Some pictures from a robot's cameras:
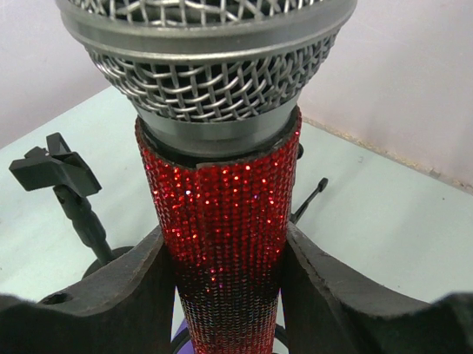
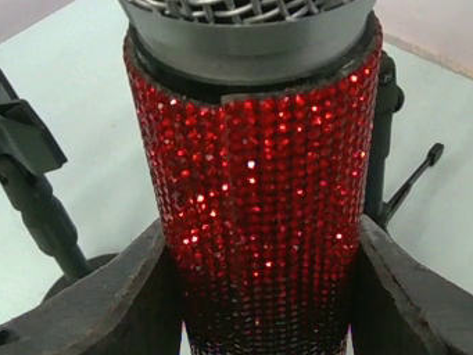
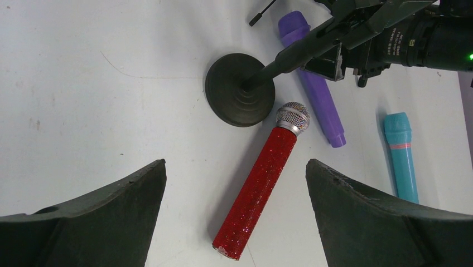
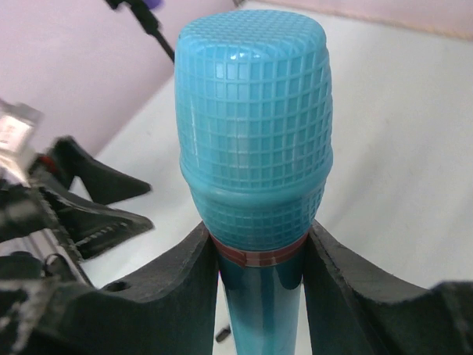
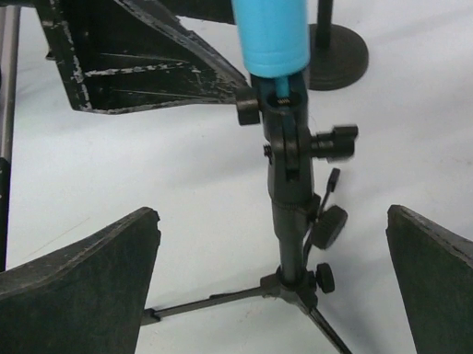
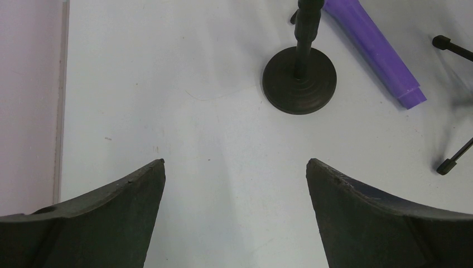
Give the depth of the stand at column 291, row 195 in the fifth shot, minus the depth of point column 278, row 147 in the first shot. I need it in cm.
8.9 cm.
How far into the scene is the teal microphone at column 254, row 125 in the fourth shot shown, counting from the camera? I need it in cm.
7.7 cm.
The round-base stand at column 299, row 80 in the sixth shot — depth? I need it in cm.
34.9 cm.
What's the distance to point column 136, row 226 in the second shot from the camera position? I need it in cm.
52.2 cm.
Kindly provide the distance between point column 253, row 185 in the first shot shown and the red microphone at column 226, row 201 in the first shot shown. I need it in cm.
0.7 cm.
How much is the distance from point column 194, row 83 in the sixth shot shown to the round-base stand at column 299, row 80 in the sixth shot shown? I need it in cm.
16.8 cm.
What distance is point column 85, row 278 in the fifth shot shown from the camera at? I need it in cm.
9.5 cm.
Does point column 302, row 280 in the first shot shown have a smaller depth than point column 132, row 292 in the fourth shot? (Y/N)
N.
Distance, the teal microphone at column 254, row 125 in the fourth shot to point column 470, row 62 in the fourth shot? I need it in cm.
58.6 cm.
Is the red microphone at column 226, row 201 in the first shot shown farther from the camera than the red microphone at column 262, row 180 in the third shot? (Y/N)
N.
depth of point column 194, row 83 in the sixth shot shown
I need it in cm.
39.9 cm.
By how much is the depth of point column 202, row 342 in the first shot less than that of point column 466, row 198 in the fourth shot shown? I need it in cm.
26.8 cm.
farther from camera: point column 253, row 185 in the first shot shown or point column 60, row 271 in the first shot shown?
Point column 60, row 271 in the first shot shown.
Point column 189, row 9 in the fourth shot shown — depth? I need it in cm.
85.3 cm.
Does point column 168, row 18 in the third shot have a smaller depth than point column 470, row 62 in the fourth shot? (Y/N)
Y.
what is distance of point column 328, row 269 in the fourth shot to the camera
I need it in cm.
8.4 cm.
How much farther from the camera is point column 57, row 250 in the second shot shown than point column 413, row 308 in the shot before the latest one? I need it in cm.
25.9 cm.
